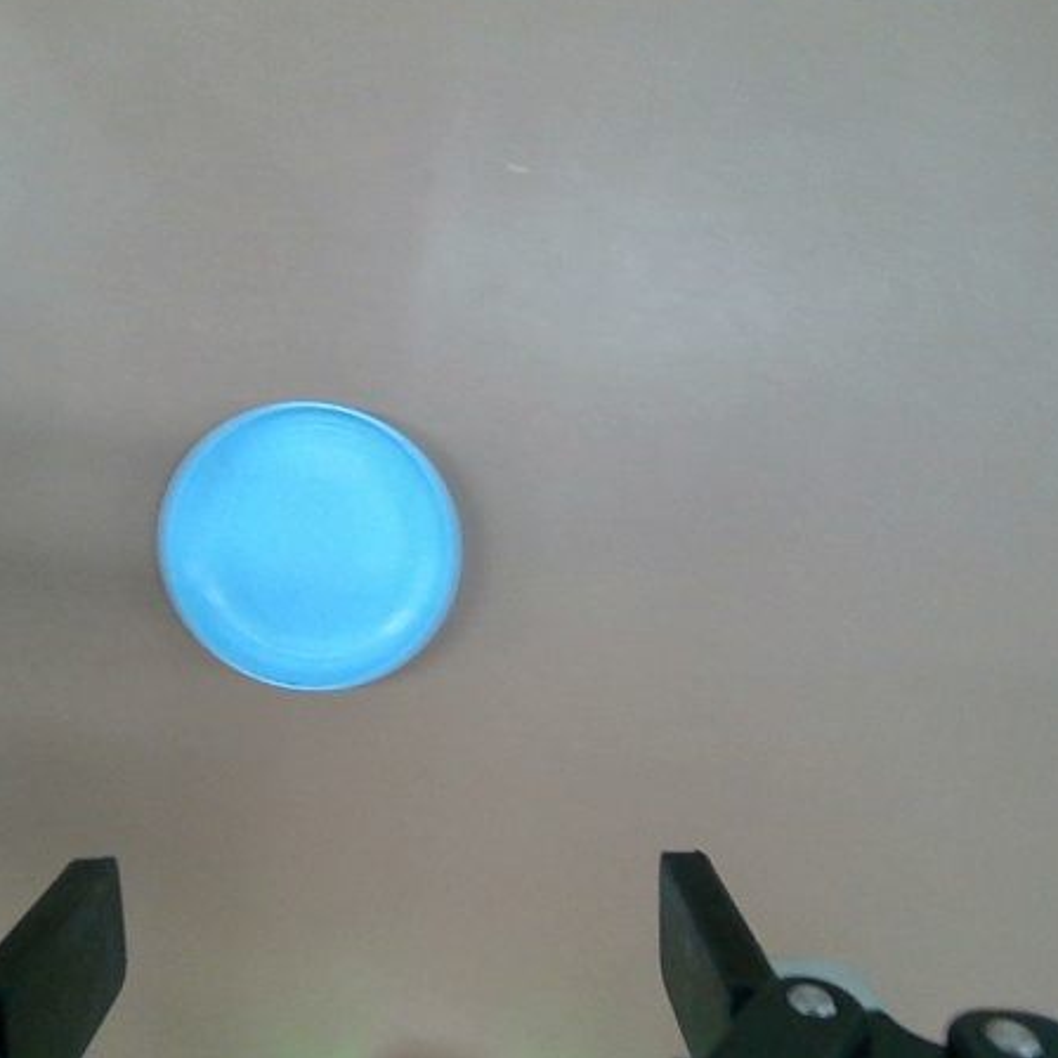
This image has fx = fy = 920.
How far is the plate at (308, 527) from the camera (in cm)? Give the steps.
Actual size ≈ 20.1 cm
Opposite edges: (159, 546), (459, 546)
Size in the image = 459 - 159 = 300 px
Distance = focal length · actual size / size in the image = 920 · 20.1 / 300 = 61.6 cm
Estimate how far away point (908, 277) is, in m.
0.59
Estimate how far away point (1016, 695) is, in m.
0.65
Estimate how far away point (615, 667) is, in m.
0.65
